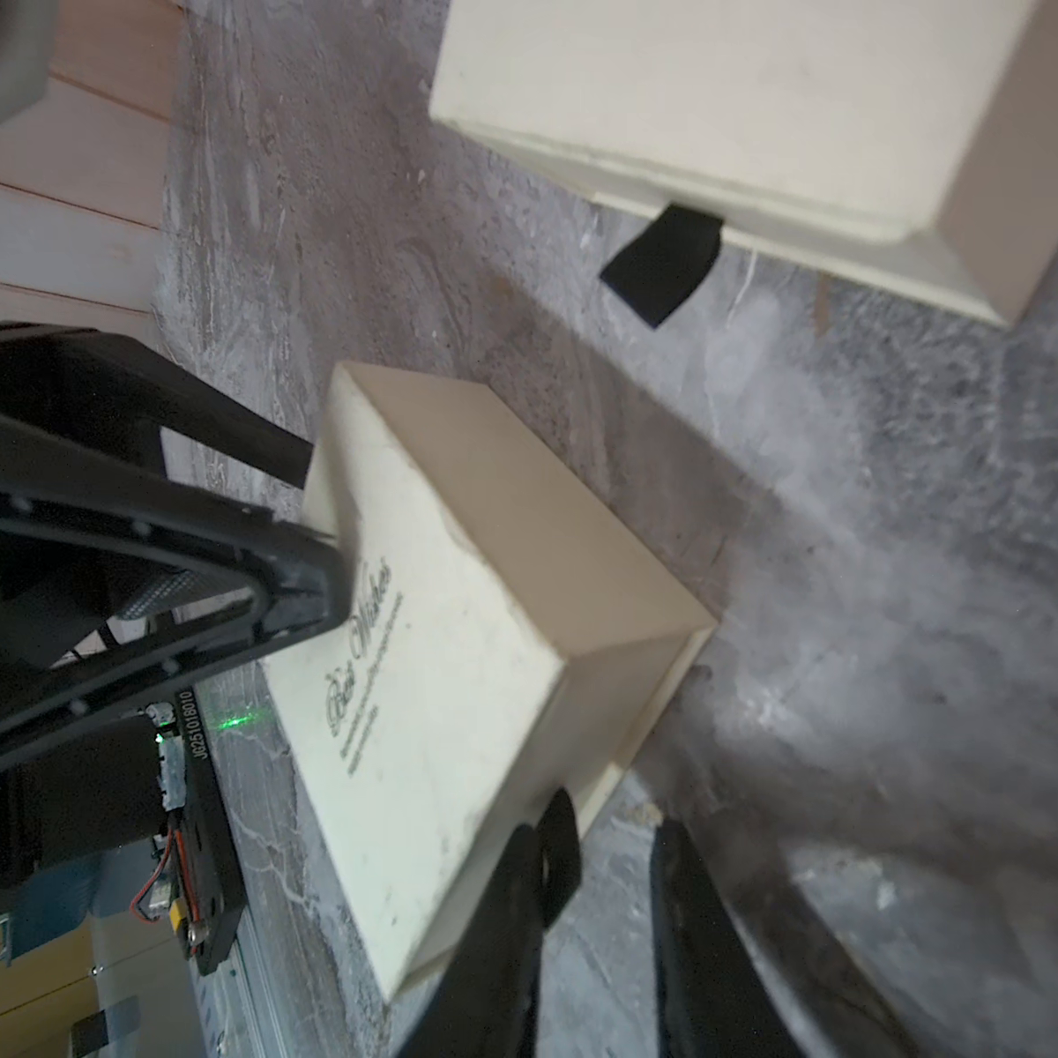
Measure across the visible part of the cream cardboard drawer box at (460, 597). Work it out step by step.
True size ≈ 7.9 cm
Edges: (295, 759), (580, 482)
Size in pixels = √((580 - 295)² + (759 - 482)²) = 397 px
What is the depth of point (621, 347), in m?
0.11
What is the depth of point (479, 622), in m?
0.08
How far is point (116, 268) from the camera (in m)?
0.44
